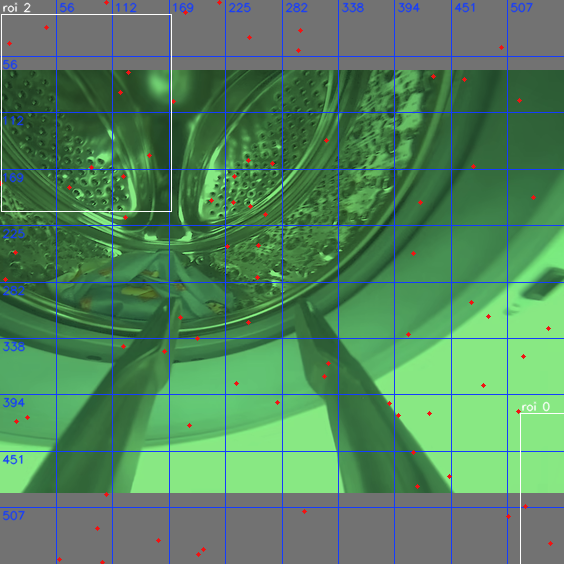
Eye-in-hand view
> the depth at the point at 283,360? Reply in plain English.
Somewhere near 21.9 cm.
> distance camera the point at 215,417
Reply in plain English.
19.7 cm, roughly.
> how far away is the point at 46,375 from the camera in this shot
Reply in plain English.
Looks like 17.6 cm.
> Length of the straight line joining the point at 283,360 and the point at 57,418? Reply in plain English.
They're about 15.4 cm apart.
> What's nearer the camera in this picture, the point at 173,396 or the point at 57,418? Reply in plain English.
The point at 57,418 sits closer.
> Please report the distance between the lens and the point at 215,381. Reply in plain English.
I'd say 21.7 cm.
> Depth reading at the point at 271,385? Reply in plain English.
About 20.9 cm from the camera.
